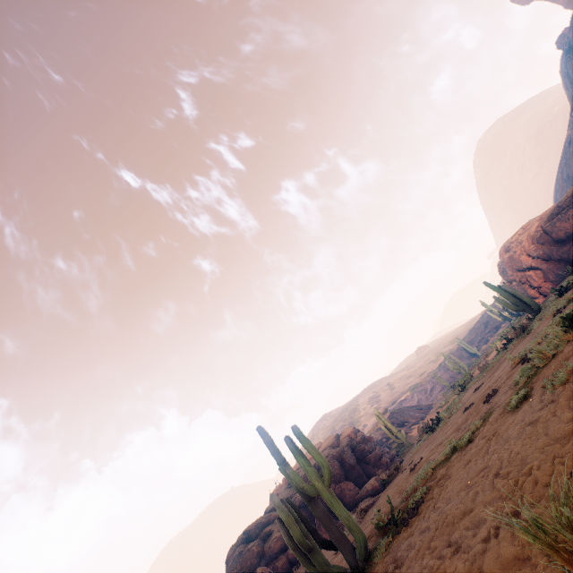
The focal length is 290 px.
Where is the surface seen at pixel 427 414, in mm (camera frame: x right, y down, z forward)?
(15519, 14140, 31531)

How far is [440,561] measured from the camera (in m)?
3.38

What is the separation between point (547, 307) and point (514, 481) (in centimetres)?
1360

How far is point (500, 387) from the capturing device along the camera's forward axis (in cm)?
905

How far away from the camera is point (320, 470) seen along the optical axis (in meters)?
17.9

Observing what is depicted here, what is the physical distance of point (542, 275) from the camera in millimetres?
21719

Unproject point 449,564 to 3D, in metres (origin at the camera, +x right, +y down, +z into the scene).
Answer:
(1.79, 3.04, 3.13)

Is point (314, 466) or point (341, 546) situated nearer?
point (341, 546)

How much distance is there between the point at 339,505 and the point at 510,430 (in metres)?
4.14

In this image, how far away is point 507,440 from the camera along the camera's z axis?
4746 millimetres

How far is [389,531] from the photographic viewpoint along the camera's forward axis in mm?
6785

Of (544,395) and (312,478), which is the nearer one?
(544,395)

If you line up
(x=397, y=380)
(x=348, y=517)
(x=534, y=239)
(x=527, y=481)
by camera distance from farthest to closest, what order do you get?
(x=397, y=380) > (x=534, y=239) > (x=348, y=517) > (x=527, y=481)

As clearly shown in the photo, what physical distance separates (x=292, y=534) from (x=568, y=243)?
2500 centimetres

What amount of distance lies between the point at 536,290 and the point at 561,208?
6.24 meters

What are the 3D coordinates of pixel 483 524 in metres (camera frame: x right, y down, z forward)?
(2.24, 2.71, 3.27)

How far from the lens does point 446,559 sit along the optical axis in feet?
10.7

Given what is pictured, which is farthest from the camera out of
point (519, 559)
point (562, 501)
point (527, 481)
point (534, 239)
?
point (534, 239)

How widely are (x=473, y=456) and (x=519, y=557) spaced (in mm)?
3938

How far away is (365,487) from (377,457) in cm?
359

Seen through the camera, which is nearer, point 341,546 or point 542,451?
point 542,451

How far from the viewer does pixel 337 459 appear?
17.6 m

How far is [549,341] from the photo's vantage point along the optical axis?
7.61 m
